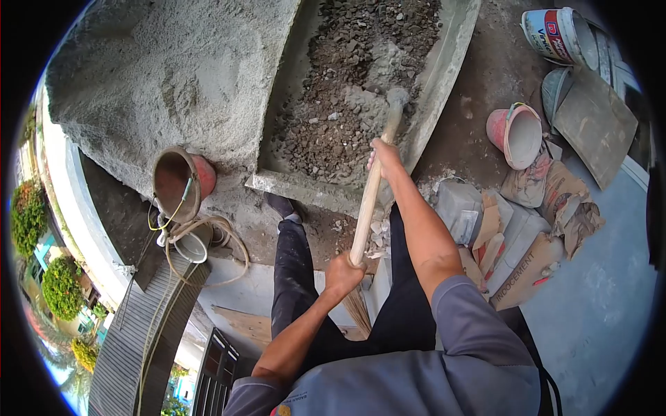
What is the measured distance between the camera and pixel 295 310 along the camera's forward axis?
1.770ft

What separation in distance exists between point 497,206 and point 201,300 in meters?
2.468

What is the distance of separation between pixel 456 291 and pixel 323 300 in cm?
28.3

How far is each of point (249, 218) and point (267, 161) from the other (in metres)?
0.469

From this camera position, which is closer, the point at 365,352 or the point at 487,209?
the point at 365,352

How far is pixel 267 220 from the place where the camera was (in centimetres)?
108.4

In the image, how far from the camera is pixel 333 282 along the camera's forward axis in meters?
0.465

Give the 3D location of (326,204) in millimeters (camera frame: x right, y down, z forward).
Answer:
(-41, -39, 698)

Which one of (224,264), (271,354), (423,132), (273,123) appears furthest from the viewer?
(224,264)

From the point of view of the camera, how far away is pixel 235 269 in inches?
52.84

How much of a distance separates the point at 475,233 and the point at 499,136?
1.455 feet

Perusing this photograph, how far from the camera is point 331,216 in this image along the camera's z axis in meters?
1.085

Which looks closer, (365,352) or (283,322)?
(365,352)

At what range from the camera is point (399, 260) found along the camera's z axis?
0.652 m

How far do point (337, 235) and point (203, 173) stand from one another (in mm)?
744

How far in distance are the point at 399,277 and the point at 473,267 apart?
49.5 centimetres

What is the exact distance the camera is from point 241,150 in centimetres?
69.3

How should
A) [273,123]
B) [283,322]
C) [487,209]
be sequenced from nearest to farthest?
[283,322] → [273,123] → [487,209]

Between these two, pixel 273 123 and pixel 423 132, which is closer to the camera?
pixel 423 132

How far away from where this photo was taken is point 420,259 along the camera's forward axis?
1.255 feet

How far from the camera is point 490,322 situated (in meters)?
0.192

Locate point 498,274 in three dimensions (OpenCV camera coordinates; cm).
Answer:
(96.0, 35.2, 97.6)

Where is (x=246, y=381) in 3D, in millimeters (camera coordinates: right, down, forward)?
(-165, 295, 267)
